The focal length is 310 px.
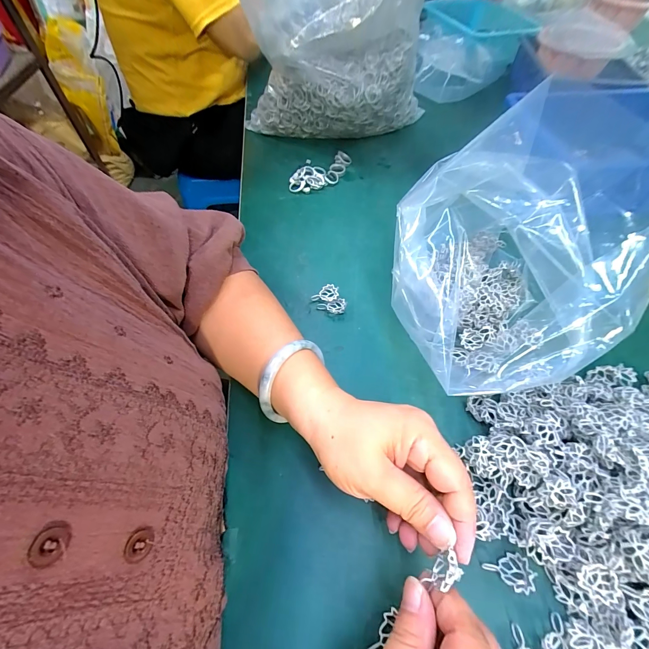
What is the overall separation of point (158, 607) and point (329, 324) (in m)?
0.25

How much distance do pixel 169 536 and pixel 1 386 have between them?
4.02 inches

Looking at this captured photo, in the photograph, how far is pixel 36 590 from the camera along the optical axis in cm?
11.8

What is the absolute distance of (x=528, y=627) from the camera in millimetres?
209

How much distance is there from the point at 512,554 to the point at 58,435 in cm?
29.3

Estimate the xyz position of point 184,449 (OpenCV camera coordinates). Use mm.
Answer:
(-79, 70, 176)

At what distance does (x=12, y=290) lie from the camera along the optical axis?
0.14 metres

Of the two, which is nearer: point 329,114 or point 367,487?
point 367,487

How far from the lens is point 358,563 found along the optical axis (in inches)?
8.90

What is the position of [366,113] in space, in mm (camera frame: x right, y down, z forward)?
(63, -317, 473)

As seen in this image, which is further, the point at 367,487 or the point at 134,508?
the point at 367,487

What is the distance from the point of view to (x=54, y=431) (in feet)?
0.44

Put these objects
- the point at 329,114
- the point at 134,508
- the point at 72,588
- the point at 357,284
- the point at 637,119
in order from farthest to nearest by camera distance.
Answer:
the point at 637,119 → the point at 329,114 → the point at 357,284 → the point at 134,508 → the point at 72,588

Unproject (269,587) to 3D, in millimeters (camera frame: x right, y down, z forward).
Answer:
(-38, 182, 218)

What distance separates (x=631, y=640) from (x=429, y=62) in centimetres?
88.2

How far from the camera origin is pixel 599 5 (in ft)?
2.55

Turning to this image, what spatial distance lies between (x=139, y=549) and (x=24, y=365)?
3.87 inches

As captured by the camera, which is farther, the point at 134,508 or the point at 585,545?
the point at 585,545

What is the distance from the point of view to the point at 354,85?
1.426 feet

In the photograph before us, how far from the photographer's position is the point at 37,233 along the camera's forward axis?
0.15 metres

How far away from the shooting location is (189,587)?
15.9 cm

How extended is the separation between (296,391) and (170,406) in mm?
79

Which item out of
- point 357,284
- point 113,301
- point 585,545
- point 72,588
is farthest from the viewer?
point 357,284
